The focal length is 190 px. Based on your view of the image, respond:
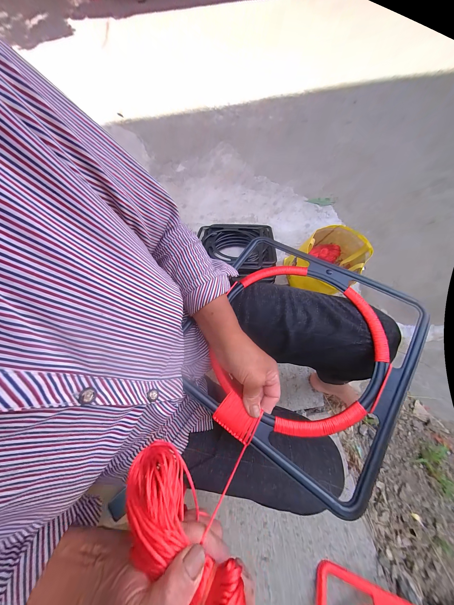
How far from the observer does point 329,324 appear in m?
0.308

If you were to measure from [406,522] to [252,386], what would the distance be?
2.479 feet

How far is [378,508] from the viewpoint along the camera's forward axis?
0.566 m

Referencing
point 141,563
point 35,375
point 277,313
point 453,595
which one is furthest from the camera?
point 453,595

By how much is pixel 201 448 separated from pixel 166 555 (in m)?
0.139

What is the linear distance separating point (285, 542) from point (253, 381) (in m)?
0.664

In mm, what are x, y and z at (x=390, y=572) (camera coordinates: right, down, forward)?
(439, 722, 512)

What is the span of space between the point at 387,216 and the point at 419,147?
42.9cm

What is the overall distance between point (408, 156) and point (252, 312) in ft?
4.845

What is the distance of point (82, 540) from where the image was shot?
8.23 inches

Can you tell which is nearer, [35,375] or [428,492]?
[35,375]

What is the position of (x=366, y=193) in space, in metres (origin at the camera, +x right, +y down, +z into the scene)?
(0.881, -0.692, 1.211)

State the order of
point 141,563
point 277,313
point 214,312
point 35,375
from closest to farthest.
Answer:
point 35,375, point 141,563, point 214,312, point 277,313

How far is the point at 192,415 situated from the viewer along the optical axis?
311 millimetres

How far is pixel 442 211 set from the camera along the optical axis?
3.177 feet

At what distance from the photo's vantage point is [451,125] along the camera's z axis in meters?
0.953

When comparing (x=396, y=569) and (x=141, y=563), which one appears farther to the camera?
(x=396, y=569)

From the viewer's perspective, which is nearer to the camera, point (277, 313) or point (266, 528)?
point (277, 313)

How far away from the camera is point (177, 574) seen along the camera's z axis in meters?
0.147

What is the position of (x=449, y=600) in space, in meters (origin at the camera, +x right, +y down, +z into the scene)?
(0.585, 0.784, 0.503)

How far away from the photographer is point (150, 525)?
0.558ft

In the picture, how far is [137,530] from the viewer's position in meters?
0.167

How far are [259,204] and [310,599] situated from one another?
1.472 m
